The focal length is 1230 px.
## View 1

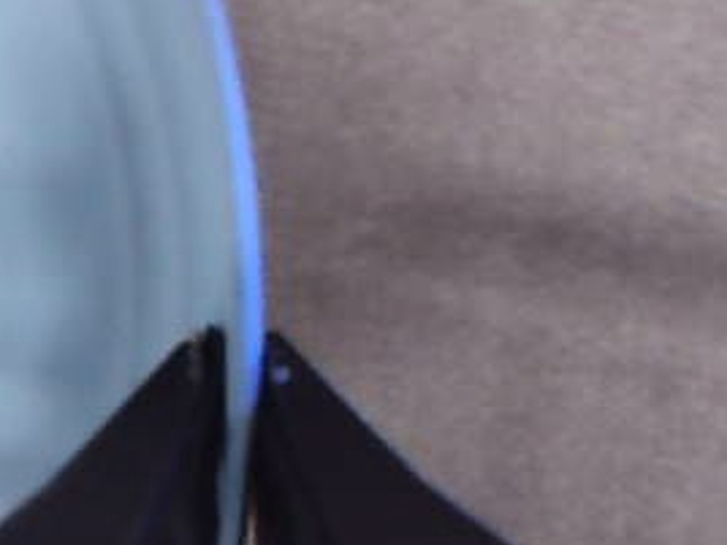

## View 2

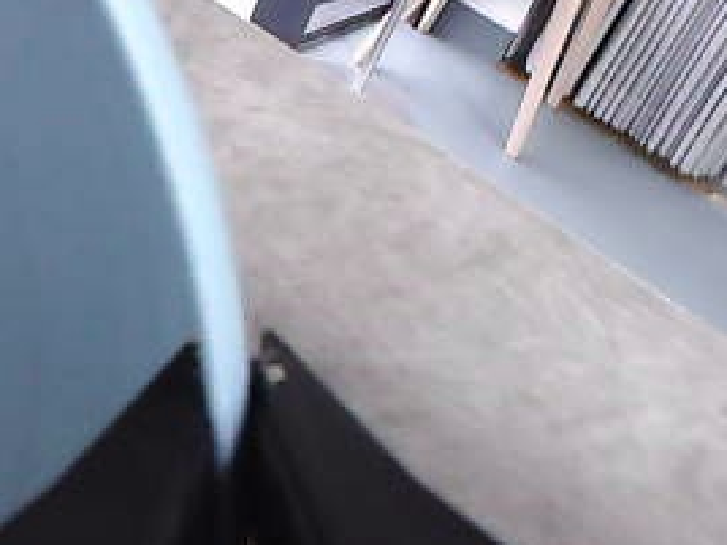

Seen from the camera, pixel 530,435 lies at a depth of 676 millimeters.
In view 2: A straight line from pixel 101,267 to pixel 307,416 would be 52 millimeters long.
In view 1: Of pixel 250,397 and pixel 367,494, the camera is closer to pixel 367,494.
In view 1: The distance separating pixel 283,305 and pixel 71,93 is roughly 128 millimeters.
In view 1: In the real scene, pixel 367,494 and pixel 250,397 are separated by 27 millimeters, point to point.
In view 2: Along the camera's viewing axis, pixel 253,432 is 115 millimeters out.
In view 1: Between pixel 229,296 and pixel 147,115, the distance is 33 millimeters.
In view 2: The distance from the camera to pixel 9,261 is 159 millimeters.
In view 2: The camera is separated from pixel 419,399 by 656 millimeters.
